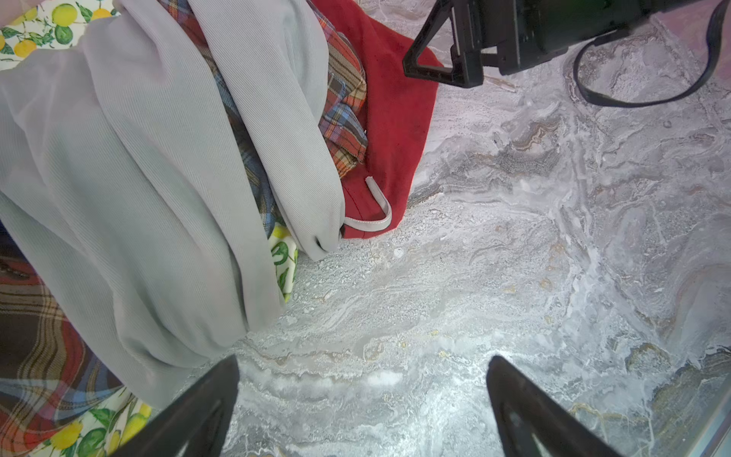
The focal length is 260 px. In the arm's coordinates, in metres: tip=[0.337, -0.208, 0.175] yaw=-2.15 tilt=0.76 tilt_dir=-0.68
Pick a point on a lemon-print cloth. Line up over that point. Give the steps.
Lemon-print cloth: at (92, 437)
Going straight down, the gripper lands at: (344, 332)
Offset right in the picture ≈ -0.203 m
Offset up in the picture ≈ -0.071 m
Picture right, in the arm's axes = (cos(yaw), sin(yaw)) = (cos(-2.15), sin(-2.15)) = (-0.547, -0.837)
Picture up, in the arm's axes = (-sin(yaw), cos(yaw)) = (0.837, -0.547)
Move = offset right × picture right + offset up × picture up = -0.203 × (-0.547, -0.837) + (-0.071) × (0.837, -0.547) = (0.052, 0.209) m
Goal = tip + move = (0.337, -0.208) + (0.052, 0.209) = (0.389, 0.001) m
Length of the move = √(0.052² + 0.209²) = 0.215 m
Lined up already (within 0.02 m)? 0.215 ≥ 0.02, so no
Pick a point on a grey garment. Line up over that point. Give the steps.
Grey garment: at (130, 216)
Going straight down, the gripper lands at: (344, 332)
Offset right in the picture ≈ -0.132 m
Offset up in the picture ≈ 0.072 m
Picture right, in the arm's axes = (cos(yaw), sin(yaw)) = (cos(-2.15), sin(-2.15)) = (-0.547, -0.837)
Picture up, in the arm's axes = (-sin(yaw), cos(yaw)) = (0.837, -0.547)
Move = offset right × picture right + offset up × picture up = -0.132 × (-0.547, -0.837) + 0.072 × (0.837, -0.547) = (0.132, 0.071) m
Goal = tip + move = (0.337, -0.208) + (0.132, 0.071) = (0.469, -0.137) m
Length of the move = √(0.132² + 0.071²) = 0.150 m
Lined up already (within 0.02 m)? 0.150 ≥ 0.02, so no
